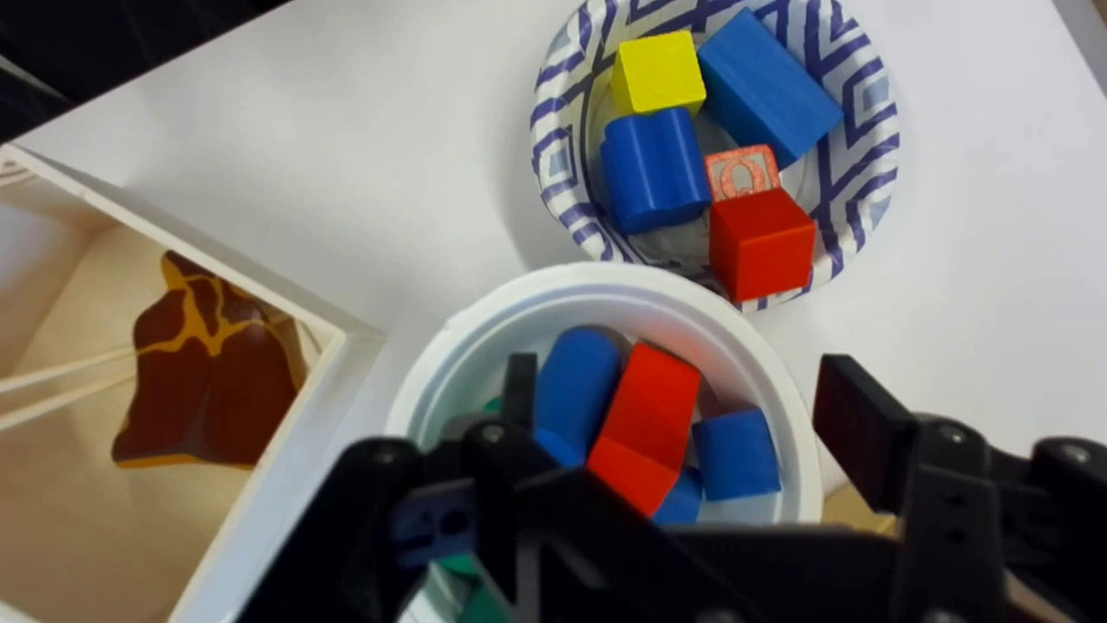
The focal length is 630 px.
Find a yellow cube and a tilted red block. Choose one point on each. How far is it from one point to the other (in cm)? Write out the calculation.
Yellow cube: pixel (658, 75), depth ≈ 25.3 cm
Tilted red block: pixel (653, 406), depth ≈ 21.6 cm
Offset across the image ≈ 12.7 cm
Depth offset = 25.3 − 21.6 = 3.7 cm
Distance = √(offset across the image² + depth offset²) = √(12.7² + 3.7²) = 13.2 cm
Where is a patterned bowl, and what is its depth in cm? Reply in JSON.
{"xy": [868, 97], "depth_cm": 26.3}
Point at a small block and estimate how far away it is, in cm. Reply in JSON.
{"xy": [744, 172], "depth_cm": 25.9}
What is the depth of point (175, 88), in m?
0.28
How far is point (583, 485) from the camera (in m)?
0.10
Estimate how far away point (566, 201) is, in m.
0.25
